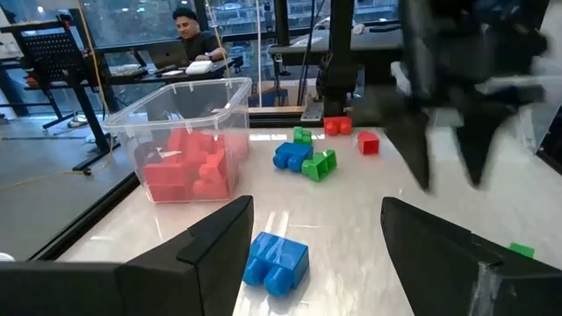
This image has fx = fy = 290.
How much distance separates the camera from point [9, 210]? Give it in feet. A rough figure will do.
Answer: 7 ft
5.9 ft — is point [8, 114] closer than that to the camera?
Answer: no
Which has the larger depth value, point [133, 96] or point [377, 82]?
Answer: point [133, 96]
What depth would a depth sensor at the camera report for point [83, 160]? Give it in feet. A rough figure will do.
Answer: 9 ft
What's the depth of point [82, 148] in this frame? Give it in feet. A rough figure will do.
Answer: 10 ft
